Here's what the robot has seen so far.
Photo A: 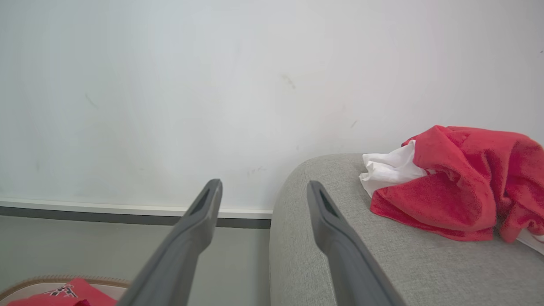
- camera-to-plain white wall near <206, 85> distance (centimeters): 45.3
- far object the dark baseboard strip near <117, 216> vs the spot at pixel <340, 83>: dark baseboard strip near <117, 216>
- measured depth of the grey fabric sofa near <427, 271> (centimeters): 17.4
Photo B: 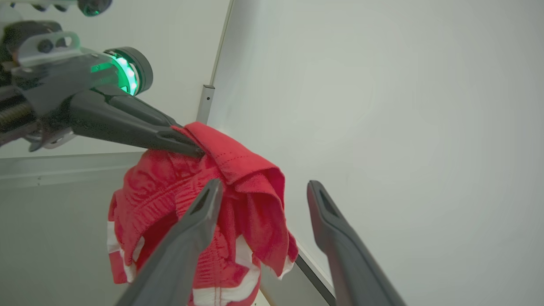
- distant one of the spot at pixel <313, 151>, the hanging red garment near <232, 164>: spot at pixel <313, 151>
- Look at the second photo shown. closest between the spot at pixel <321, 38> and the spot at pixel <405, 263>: spot at pixel <405, 263>
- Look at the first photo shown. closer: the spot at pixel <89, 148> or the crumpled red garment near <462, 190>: crumpled red garment near <462, 190>
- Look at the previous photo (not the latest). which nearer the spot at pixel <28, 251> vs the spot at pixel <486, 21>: spot at pixel <486, 21>
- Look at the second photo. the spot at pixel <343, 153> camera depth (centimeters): 46.4
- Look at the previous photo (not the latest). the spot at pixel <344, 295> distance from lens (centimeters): 6.1
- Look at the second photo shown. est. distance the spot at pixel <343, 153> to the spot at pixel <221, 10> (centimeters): 49.1
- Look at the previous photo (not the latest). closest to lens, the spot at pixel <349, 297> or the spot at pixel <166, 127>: spot at pixel <349, 297>
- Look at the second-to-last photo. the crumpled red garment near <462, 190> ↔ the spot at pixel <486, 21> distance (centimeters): 44.6
